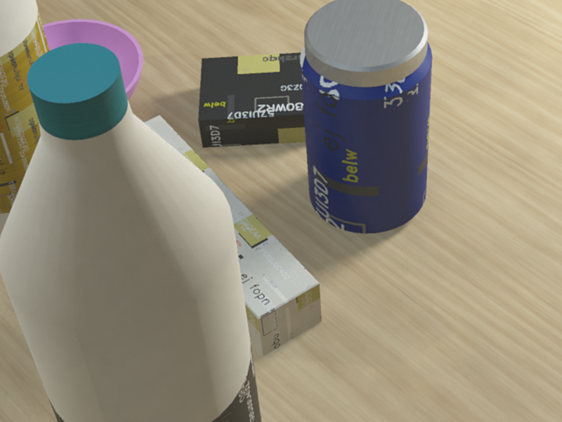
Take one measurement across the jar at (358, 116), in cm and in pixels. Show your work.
Physical size ≈ 7.5 cm
Opposite edges: (304, 116), (429, 116)
Size in the image = 429 - 304 = 125 px
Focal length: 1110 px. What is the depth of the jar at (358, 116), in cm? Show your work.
Depth = focal length · physical size / size in the image = 1110 · 7.5 / 125 = 66.6 cm
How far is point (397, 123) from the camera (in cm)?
64.5
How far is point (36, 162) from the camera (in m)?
0.38
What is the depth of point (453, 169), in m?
0.75
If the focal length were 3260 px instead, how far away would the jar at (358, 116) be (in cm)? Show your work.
Depth = focal length · physical size / size in the image = 3260 · 7.5 / 125 = 195.6 cm
